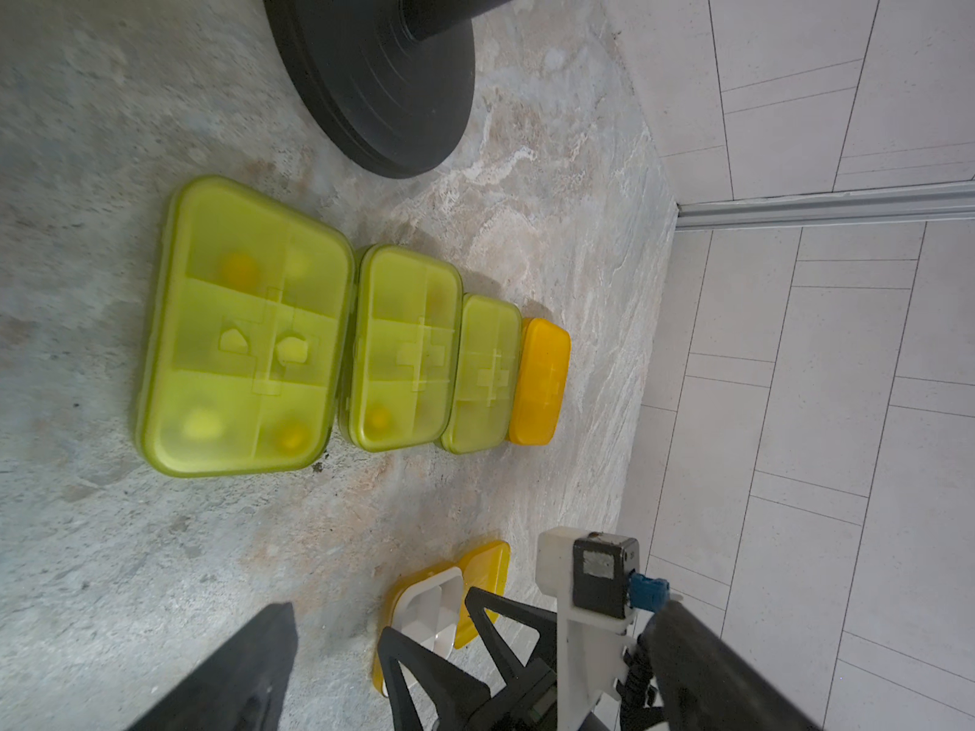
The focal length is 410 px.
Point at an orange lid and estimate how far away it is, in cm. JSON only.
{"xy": [545, 359], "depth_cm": 32.2}
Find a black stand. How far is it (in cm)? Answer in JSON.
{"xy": [378, 59], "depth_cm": 17.1}
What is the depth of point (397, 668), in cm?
22.2
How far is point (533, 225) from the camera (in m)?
0.317
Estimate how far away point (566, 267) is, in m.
0.371
